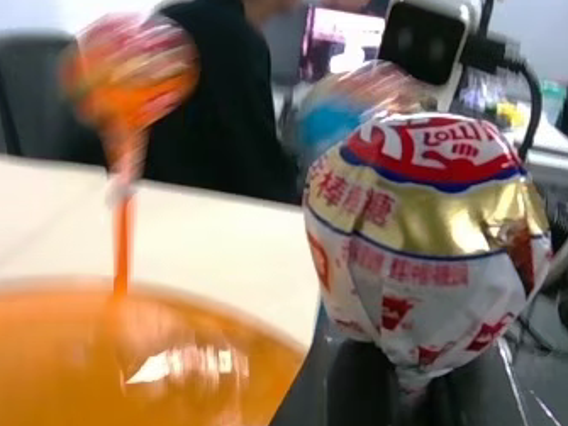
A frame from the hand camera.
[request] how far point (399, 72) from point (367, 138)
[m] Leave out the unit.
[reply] 0.287
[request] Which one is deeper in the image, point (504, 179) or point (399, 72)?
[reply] point (399, 72)
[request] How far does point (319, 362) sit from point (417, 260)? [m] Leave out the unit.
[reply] 0.016
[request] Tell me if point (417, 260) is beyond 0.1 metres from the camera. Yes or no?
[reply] No
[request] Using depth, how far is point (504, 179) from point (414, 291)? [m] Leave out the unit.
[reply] 0.015
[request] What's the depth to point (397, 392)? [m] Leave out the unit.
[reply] 0.067
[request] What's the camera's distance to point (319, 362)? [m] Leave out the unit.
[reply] 0.071
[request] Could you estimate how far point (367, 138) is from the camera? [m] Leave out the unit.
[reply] 0.075
